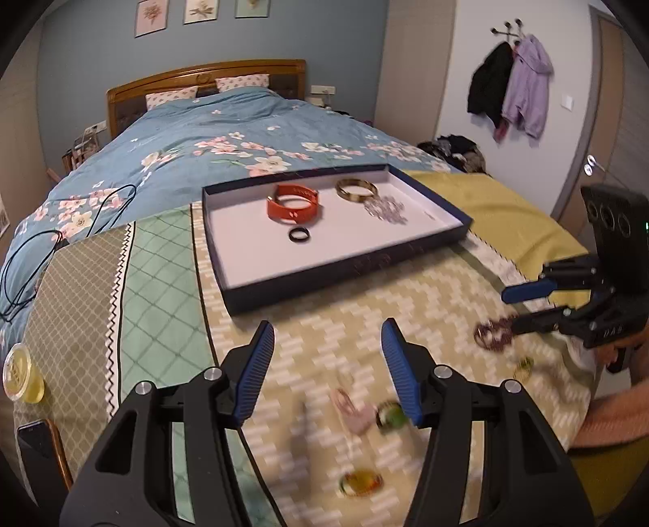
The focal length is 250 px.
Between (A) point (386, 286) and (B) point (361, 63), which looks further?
(B) point (361, 63)

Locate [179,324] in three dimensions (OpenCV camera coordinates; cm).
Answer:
(-11.8, 5.0, 17.0)

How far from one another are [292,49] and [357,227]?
7.801ft

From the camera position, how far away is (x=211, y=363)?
15.2 centimetres

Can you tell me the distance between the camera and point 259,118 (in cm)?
124.6

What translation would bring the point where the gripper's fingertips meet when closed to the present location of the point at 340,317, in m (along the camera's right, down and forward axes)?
(0.011, 0.010, 0.065)

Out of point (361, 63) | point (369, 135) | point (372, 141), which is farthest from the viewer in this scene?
point (361, 63)

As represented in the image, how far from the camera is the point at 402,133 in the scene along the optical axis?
2.17 meters

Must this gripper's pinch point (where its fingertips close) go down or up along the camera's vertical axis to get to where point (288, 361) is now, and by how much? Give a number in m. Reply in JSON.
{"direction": "down", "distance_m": 0.035}

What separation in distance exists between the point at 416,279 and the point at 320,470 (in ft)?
0.62

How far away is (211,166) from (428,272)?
0.52 metres

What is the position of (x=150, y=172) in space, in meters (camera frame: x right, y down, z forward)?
(-0.496, -0.249, 0.539)

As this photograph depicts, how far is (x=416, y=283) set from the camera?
0.23 m

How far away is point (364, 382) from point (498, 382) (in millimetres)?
116

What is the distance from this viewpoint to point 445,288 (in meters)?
0.23

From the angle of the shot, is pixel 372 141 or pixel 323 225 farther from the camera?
pixel 372 141

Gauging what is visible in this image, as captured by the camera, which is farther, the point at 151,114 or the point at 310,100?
the point at 310,100

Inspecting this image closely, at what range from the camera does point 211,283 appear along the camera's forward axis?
0.682 ft

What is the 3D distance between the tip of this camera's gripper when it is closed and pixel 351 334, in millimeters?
61

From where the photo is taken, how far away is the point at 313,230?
0.28 metres

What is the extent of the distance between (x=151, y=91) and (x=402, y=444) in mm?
2422

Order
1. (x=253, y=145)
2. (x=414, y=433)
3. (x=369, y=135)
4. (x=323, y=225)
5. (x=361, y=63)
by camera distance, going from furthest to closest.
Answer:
(x=361, y=63)
(x=369, y=135)
(x=253, y=145)
(x=323, y=225)
(x=414, y=433)

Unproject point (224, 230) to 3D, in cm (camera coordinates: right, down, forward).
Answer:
(-11.7, -3.6, 26.6)

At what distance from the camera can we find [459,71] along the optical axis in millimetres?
1343

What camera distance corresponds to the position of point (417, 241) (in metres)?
0.24

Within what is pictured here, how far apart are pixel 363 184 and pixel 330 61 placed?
2377 mm

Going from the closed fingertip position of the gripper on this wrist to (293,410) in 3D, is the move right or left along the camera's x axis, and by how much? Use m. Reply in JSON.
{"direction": "left", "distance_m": 0.021}
